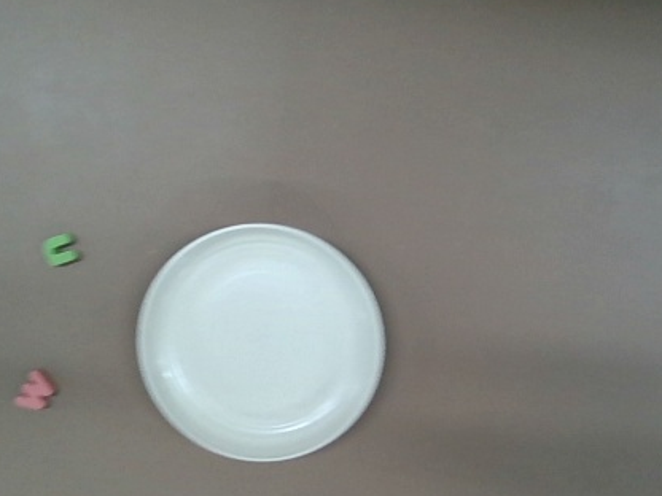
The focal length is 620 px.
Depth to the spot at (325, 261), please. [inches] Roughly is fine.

It's 20 in away.

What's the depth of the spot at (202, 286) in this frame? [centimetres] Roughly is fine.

I'd estimate 51 cm.

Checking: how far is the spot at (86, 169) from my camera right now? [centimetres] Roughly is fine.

The depth is 52 cm.

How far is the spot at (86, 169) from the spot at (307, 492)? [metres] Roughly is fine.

Best guess: 0.34 m.

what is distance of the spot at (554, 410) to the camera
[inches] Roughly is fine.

Approximately 20 in.

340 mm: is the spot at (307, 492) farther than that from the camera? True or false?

True

